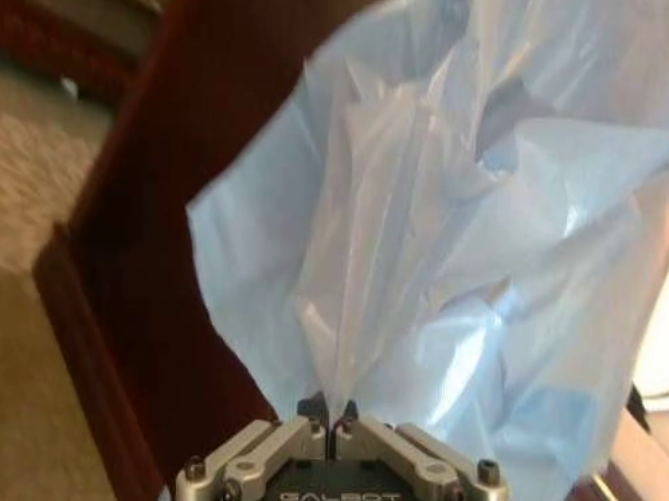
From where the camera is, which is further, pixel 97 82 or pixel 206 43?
pixel 97 82

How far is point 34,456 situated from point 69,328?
0.136 m

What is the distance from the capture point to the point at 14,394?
19.15 inches

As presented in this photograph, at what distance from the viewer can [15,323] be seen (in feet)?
1.776

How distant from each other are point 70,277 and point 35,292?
0.073 metres

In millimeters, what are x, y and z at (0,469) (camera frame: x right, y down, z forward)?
(-352, 173, 431)

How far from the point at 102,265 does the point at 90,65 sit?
452mm

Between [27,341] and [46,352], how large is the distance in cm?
2.5

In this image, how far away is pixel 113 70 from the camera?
0.899 meters

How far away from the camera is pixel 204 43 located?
519 millimetres

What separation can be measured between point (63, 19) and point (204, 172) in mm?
508

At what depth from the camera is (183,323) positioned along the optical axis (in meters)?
0.506

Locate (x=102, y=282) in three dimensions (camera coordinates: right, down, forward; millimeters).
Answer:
(-313, 33, 567)

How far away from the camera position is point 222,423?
1.527ft

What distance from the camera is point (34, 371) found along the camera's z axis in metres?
0.521

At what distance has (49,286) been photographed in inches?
22.92

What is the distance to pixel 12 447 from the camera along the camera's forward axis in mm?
451

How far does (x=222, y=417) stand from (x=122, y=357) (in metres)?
0.164

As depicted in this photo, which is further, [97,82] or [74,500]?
[97,82]

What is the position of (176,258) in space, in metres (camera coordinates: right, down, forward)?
(-0.193, 0.008, 0.522)
